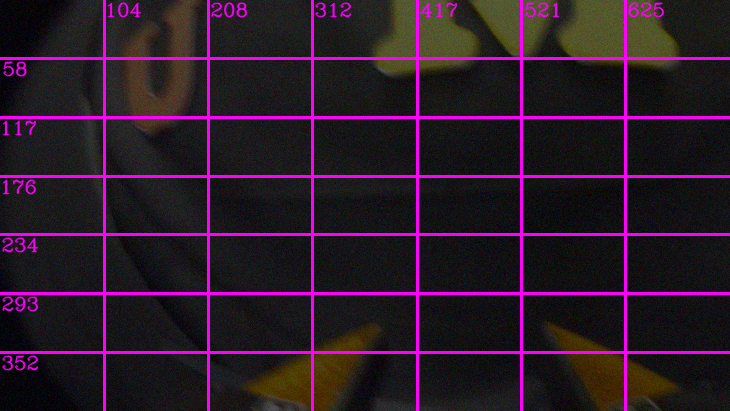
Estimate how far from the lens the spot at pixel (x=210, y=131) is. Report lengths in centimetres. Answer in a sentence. In camera coordinates, the spot at pixel (x=210, y=131) has a depth of 50.8 centimetres.
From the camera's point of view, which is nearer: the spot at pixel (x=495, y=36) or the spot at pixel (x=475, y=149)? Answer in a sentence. Measured from the camera, the closer of the spot at pixel (x=495, y=36) and the spot at pixel (x=475, y=149) is the spot at pixel (x=495, y=36).
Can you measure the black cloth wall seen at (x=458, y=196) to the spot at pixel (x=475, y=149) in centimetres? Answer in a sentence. From the black cloth wall seen at (x=458, y=196) to the spot at pixel (x=475, y=149) it is 7.8 centimetres.
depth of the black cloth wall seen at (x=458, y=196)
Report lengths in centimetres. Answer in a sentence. The distance between the lens and the black cloth wall seen at (x=458, y=196) is 40.3 centimetres.
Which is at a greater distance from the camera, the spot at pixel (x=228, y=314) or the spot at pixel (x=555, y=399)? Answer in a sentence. Of the spot at pixel (x=228, y=314) and the spot at pixel (x=555, y=399), the more distant from the viewpoint is the spot at pixel (x=228, y=314).
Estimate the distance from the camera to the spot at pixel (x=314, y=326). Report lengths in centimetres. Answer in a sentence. In camera coordinates, the spot at pixel (x=314, y=326) has a depth of 68.6 centimetres.
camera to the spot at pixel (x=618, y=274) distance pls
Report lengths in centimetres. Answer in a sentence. From the viewpoint of this photo, the spot at pixel (x=618, y=274) is 37.5 centimetres away.
